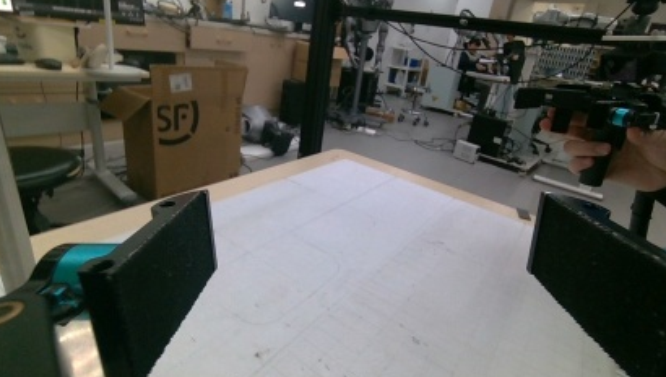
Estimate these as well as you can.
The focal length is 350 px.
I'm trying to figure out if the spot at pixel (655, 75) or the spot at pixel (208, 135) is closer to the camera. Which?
The spot at pixel (655, 75)
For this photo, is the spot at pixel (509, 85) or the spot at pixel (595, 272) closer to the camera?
The spot at pixel (595, 272)
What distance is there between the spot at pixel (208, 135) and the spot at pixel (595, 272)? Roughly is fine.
Approximately 191 cm
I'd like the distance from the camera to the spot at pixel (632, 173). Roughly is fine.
Approximately 39 cm
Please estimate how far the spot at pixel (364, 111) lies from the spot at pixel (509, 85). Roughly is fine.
Approximately 157 cm
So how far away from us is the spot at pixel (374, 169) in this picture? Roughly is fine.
Approximately 77 cm
